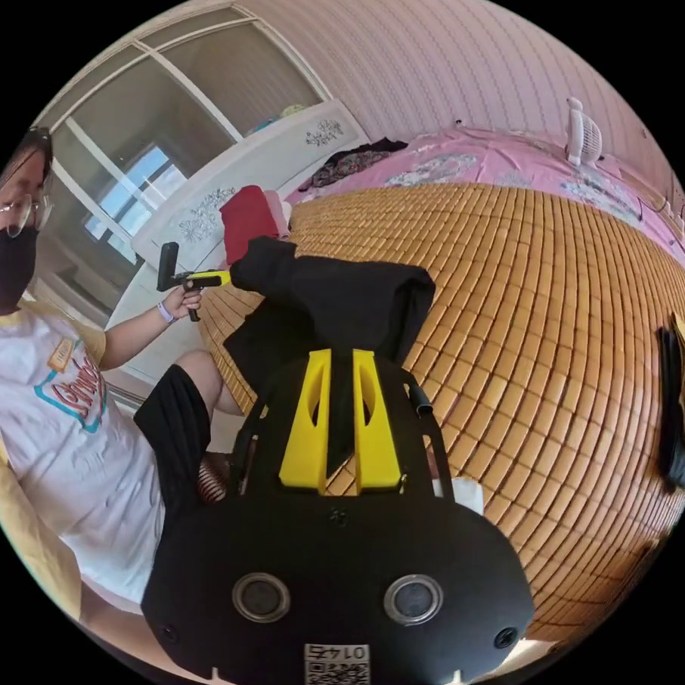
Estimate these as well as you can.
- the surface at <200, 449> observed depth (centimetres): 38.6
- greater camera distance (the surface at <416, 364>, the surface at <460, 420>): surface at <416, 364>
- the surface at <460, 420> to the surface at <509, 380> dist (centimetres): 7.2
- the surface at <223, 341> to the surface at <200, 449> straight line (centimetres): 28.9
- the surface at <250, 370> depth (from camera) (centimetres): 39.9
